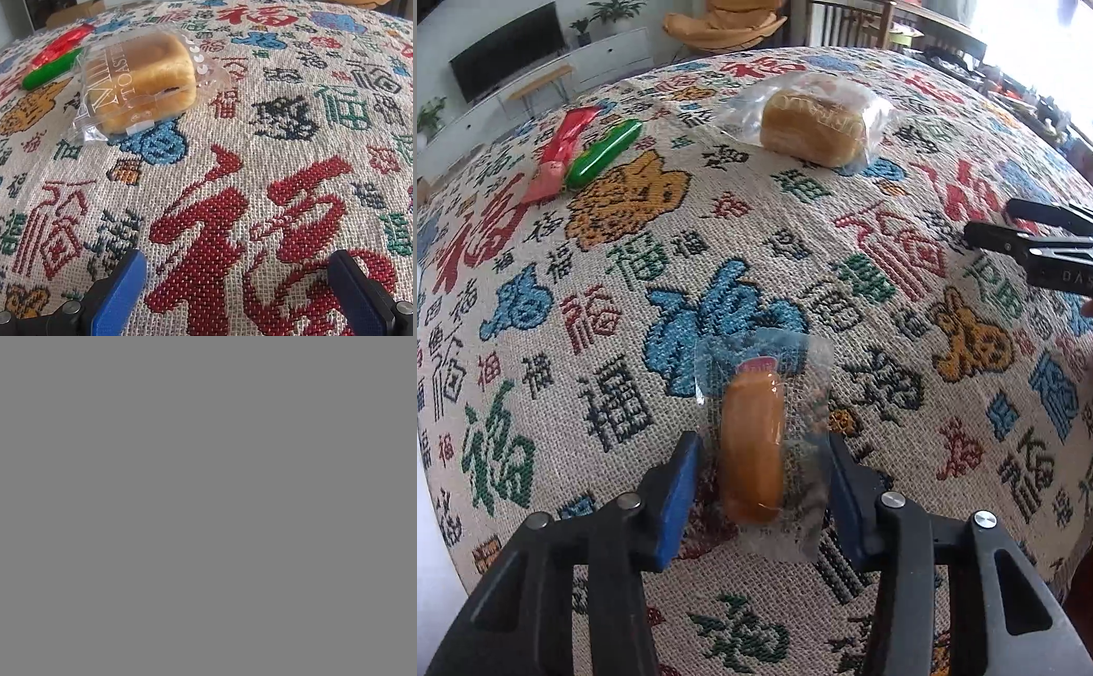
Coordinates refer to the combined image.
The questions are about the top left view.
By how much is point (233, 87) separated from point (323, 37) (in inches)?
6.76

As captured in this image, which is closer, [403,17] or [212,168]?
[212,168]

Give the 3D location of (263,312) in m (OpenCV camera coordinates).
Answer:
(0.023, 0.062, 0.099)

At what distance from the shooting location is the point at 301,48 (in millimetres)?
252

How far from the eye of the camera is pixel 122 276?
0.300 feet

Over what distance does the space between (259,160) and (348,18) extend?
1.186 feet

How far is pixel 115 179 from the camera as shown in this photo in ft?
0.515

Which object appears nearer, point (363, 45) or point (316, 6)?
point (363, 45)

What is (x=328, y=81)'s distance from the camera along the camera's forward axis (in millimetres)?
209

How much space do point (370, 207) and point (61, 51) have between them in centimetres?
39.6

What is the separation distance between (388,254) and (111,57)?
209 millimetres

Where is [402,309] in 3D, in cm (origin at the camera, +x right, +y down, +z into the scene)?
(5.9, 4.3, 5.5)

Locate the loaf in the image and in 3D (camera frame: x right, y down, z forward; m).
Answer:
[148,78], at (-0.038, -0.056, 0.159)

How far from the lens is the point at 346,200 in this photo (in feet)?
0.423

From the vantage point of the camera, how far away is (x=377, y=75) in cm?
21.4

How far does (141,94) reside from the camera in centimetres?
16.2

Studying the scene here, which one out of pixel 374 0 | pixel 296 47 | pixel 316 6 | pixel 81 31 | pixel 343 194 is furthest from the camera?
pixel 374 0

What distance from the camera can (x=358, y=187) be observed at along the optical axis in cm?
13.3
